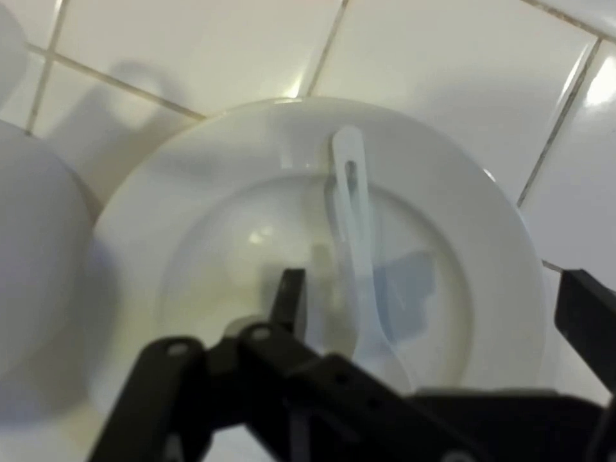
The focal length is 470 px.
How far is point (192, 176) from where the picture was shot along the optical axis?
21.0 centimetres

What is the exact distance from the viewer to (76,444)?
258mm

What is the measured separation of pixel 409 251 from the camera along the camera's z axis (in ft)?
0.709

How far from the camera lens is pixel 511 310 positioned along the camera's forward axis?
210mm

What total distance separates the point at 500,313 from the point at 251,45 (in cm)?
16.6

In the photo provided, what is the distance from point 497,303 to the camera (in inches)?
8.25

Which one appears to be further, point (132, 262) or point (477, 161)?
point (132, 262)

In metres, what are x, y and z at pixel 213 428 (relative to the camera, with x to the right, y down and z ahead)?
(-0.023, 0.048, 0.117)

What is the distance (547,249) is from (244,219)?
14.6cm

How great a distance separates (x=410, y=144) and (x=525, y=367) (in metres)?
0.118

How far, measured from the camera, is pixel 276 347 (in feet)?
0.363

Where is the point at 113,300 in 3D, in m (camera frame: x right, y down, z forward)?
(-0.088, 0.032, 0.222)

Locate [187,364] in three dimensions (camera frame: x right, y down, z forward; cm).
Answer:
(-2.6, 2.9, 10.4)

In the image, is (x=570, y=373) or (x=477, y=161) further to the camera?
(x=570, y=373)

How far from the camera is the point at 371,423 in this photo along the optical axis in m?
0.079

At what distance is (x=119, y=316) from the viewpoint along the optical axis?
22.4 cm

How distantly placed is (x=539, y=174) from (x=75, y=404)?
25.9cm

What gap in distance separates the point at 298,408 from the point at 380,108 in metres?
0.139

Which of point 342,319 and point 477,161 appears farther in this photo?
point 342,319

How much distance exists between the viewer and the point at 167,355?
4.22 inches

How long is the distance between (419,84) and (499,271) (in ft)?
0.303
